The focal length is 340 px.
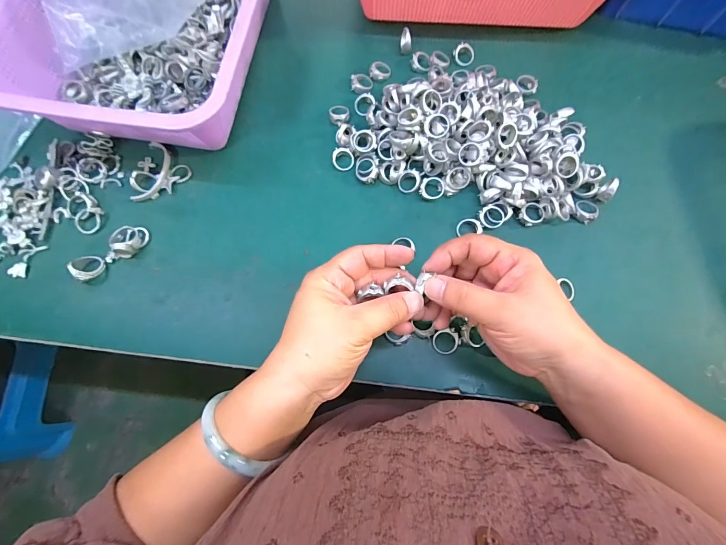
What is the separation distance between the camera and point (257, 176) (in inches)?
13.32

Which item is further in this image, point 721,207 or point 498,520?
point 721,207

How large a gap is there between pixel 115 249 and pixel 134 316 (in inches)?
2.40

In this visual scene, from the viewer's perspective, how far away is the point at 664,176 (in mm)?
340

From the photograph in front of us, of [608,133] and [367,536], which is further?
[608,133]

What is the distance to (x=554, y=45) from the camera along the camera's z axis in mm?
382

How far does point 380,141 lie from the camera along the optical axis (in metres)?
0.333

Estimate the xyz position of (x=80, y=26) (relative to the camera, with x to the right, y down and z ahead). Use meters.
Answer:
(-0.276, -0.239, 0.334)

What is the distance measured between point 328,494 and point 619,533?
0.422 ft

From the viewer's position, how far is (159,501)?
210mm

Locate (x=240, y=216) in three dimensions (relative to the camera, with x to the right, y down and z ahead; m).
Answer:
(-0.117, -0.053, 0.325)

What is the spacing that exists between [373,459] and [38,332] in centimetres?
30.9

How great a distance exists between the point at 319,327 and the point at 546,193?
252mm

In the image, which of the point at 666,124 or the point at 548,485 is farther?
the point at 666,124

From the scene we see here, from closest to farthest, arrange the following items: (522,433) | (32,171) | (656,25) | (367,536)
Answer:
(367,536) → (522,433) → (32,171) → (656,25)

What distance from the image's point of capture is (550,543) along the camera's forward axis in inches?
5.81

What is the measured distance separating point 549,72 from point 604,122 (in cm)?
8.0

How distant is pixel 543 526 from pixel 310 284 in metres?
0.177

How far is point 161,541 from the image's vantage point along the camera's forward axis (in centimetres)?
20.3

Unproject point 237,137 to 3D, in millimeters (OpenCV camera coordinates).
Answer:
(-129, -138, 350)

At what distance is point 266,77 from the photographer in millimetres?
366

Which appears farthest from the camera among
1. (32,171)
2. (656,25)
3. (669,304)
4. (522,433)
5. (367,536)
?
(656,25)

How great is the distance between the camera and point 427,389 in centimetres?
28.8
